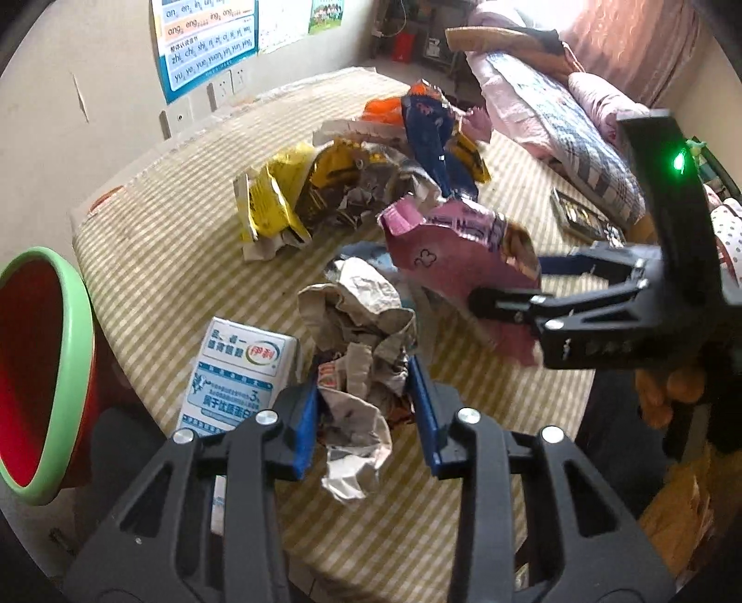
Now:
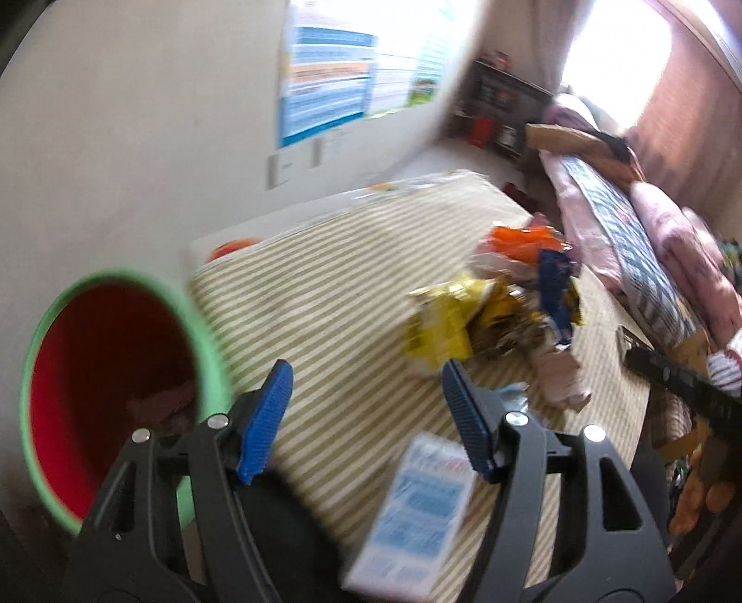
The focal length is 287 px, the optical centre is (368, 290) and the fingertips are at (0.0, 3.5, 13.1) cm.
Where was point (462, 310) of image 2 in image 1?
[291, 173]
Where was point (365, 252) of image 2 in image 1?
[216, 159]
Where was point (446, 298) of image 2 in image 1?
[271, 165]
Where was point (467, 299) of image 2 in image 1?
[296, 161]
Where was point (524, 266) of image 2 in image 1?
[390, 126]
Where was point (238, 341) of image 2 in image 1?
[95, 278]
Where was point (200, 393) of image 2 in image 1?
[62, 337]
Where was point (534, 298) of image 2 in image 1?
[401, 153]
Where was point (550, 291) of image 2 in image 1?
[420, 141]
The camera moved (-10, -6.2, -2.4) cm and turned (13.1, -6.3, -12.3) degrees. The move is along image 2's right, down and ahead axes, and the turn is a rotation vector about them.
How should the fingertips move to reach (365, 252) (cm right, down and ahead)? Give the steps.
Match in image 1: (216, 159)
Lens distortion: too large to triangulate
Estimated depth ≈ 31.0 cm
Right of the camera = (x - centre x) × depth / focal length = (365 - 368) × 31.0 / 287 = -0.3 cm
Down from the camera = (y - centre y) × depth / focal length = (252 - 290) × 31.0 / 287 = -4.1 cm
From the fingertips = (right, down, depth) - fingertips = (-0.3, -4.1, 31.0) - (0.0, 3.5, 13.1) = (-0.3, -7.6, 17.9) cm
Between the fingers? no
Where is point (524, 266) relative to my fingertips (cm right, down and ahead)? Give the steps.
Match in image 1: (390, 126)
Lens distortion: too large to triangulate
Estimated depth ≈ 29.1 cm
Right of the camera ≈ 17.7 cm
Down from the camera ≈ -2.7 cm
From the fingertips = (right, down, depth) - fingertips = (17.7, -2.7, 29.1) - (0.0, 3.5, 13.1) = (17.7, -6.2, 16.0) cm
Between the fingers? no
